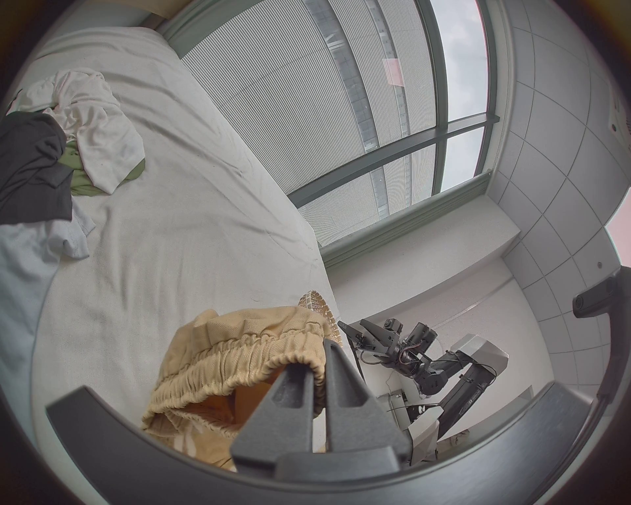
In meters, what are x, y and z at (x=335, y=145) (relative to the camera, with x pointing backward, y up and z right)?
(-1.215, 0.856, 0.163)

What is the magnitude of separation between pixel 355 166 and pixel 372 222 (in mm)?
761

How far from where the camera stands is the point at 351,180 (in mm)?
1381

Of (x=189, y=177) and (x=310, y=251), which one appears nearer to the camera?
(x=189, y=177)

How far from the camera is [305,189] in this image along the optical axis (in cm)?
145.0

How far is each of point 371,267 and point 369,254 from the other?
0.566ft

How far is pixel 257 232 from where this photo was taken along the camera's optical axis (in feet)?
1.98

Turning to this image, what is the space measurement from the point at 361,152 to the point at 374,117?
312 mm

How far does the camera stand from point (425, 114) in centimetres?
108.6

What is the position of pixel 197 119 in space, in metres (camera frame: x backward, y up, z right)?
(-0.462, 0.511, -0.450)

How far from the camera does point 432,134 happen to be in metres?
1.18

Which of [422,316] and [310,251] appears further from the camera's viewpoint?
[422,316]

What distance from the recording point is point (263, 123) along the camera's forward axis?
93.8 centimetres

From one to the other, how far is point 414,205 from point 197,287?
7.005 ft

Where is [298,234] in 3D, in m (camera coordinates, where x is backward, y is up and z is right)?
(-1.130, 0.121, -0.109)

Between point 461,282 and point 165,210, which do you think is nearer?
point 165,210

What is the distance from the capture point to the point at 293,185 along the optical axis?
55.92 inches

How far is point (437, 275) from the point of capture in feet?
5.66

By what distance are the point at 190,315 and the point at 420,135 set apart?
194.3cm

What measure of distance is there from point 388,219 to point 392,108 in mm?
1124

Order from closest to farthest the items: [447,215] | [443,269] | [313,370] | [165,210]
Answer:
[313,370], [165,210], [443,269], [447,215]

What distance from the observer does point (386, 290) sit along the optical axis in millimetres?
1889

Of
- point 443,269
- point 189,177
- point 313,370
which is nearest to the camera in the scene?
point 313,370
